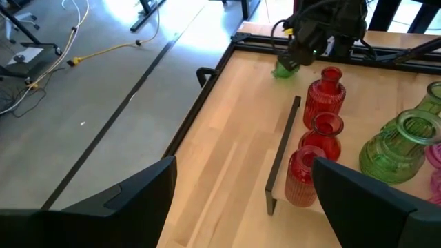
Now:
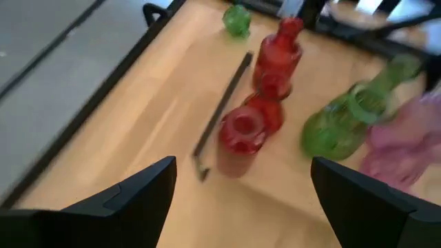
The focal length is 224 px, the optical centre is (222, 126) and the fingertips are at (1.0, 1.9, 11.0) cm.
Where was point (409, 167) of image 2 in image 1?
out of view
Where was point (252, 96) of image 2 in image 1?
[308, 133]
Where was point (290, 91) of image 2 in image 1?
[342, 126]
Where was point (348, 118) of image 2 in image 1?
[401, 144]
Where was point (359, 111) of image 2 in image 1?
[410, 136]
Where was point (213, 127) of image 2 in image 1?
[278, 163]
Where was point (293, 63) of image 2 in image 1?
[339, 101]
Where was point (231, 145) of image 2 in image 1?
[300, 177]
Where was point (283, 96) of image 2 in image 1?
[337, 131]
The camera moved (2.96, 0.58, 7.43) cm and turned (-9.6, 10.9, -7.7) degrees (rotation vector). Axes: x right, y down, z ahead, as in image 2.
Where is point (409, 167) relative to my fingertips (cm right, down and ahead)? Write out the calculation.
Same point in image 1: out of view, so can't triangulate
Depth ≈ 25.7 cm
Right of the camera ≈ 21.8 cm
Down from the camera ≈ 4.7 cm
From the fingertips = (right, down, depth) - fingertips = (21.8, 4.7, 25.7) - (1.0, 1.9, 11.0) = (20.8, 2.8, 14.7) cm
Is that point where the fingertips would close? no
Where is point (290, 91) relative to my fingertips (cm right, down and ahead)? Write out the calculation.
Same point in image 1: (342, 126)
Lens distortion: small, but the shift is too small to rely on once the turn is undone
Depth ≈ 25.8 cm
Right of the camera = (x - centre x) · depth / focal length = (290 - 222) · 25.8 / 224 = 7.8 cm
Down from the camera = (y - centre y) · depth / focal length = (91 - 126) · 25.8 / 224 = -4.0 cm
From the fingertips = (right, down, depth) - fingertips = (7.8, -4.0, 25.8) - (1.0, 1.9, 11.0) = (6.8, -5.9, 14.8) cm
Is that point where the fingertips would close? no
